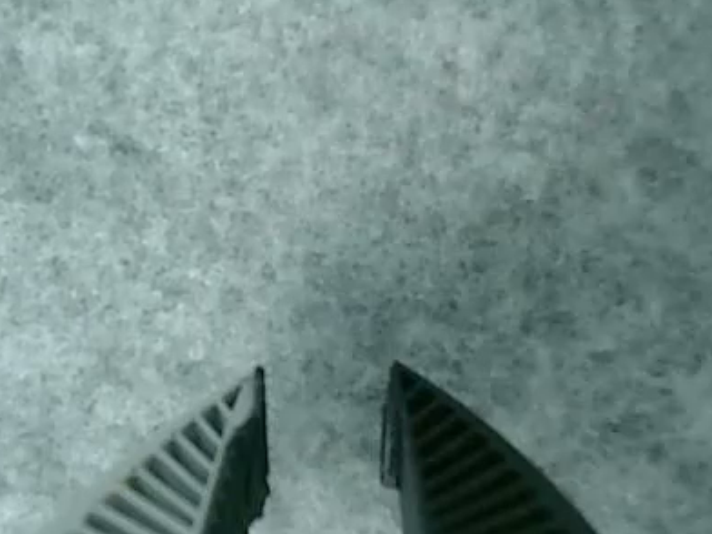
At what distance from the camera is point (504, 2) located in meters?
0.14

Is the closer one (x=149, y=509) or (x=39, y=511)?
(x=149, y=509)

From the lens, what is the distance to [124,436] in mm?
156

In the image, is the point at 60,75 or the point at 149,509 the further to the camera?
the point at 60,75

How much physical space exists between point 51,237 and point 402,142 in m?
0.07

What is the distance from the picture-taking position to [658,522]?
153 millimetres

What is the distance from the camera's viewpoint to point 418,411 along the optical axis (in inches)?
4.76

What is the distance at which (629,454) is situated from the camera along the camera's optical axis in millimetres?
152

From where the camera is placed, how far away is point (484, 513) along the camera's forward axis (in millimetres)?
99

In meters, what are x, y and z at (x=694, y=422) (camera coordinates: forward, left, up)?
(0.150, -0.061, -0.028)

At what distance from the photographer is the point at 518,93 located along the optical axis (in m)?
0.14

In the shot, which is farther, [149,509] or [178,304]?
[178,304]

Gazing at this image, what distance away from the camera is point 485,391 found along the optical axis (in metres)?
0.15

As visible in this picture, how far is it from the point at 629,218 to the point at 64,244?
10.3cm

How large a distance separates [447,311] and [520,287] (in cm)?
1.4

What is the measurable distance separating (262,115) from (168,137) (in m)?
0.02

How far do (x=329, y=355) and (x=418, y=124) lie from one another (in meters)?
0.04

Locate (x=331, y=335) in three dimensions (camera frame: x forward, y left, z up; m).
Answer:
(0.153, 0.005, -0.013)

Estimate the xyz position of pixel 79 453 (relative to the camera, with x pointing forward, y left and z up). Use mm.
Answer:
(158, 54, -36)

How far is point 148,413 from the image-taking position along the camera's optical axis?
6.14 inches

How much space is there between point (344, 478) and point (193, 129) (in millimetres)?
71
